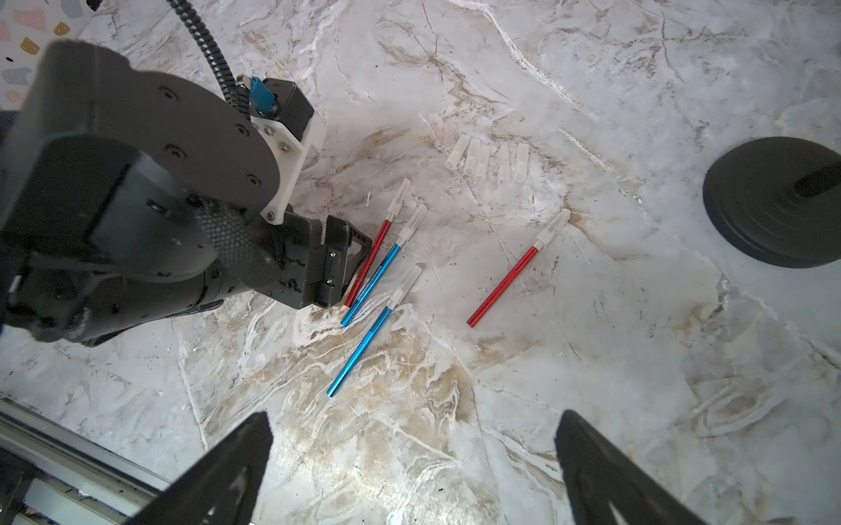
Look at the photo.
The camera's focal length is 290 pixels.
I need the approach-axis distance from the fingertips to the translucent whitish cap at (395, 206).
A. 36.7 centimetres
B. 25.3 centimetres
B
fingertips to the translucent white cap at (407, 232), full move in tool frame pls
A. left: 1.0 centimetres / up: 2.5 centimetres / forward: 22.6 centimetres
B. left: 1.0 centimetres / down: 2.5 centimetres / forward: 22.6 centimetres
B
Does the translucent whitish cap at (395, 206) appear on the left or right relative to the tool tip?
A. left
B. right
A
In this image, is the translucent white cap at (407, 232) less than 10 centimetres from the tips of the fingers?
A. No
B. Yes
A
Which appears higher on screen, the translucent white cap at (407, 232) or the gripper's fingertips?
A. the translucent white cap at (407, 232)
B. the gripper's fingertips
A
